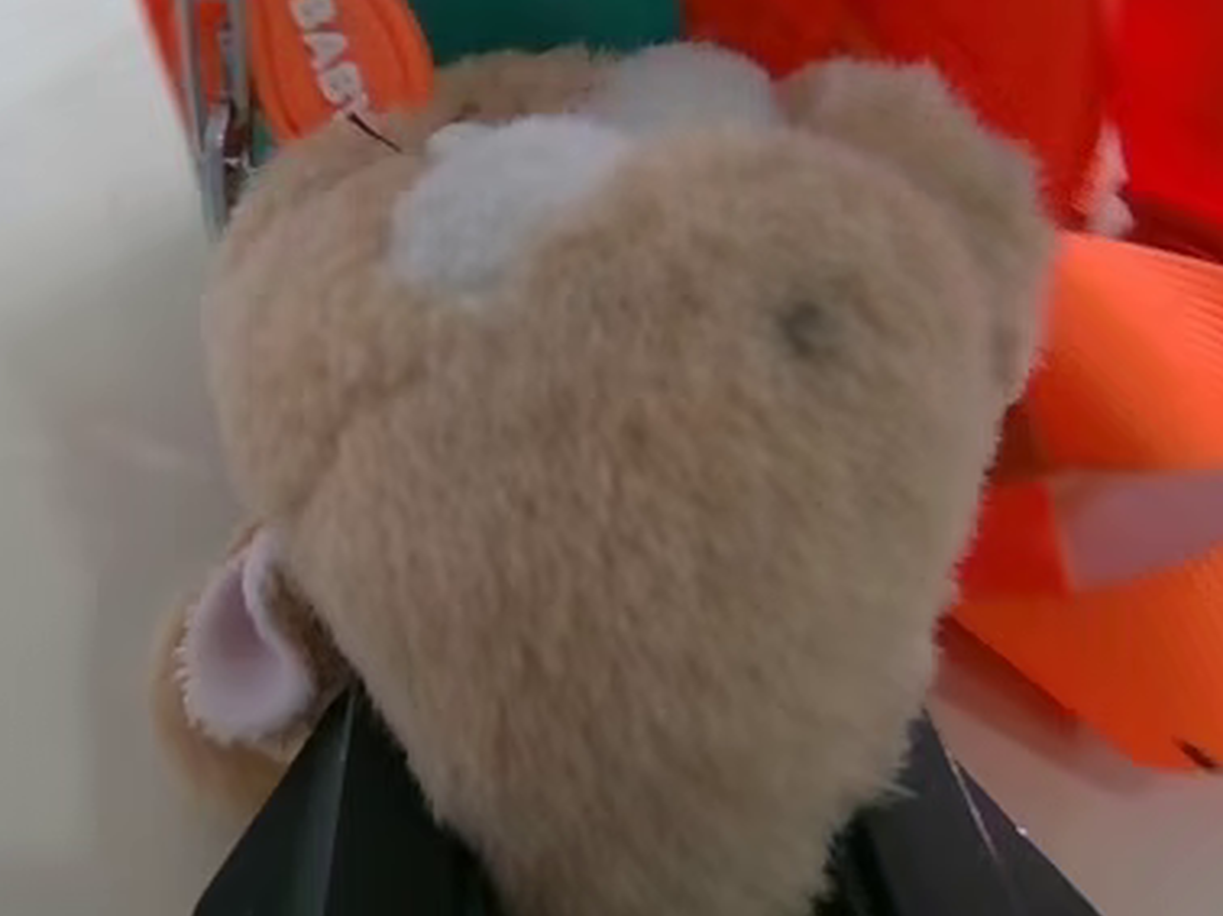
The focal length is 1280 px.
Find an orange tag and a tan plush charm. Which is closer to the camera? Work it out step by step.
Orange tag: pixel (308, 14), depth ≈ 9.3 cm
Tan plush charm: pixel (609, 555), depth ≈ 6.1 cm
Depths: 6.1 < 9.3
Closer to the camera: tan plush charm
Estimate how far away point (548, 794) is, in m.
0.063
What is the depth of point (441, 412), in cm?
6.7
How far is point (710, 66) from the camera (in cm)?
8.9
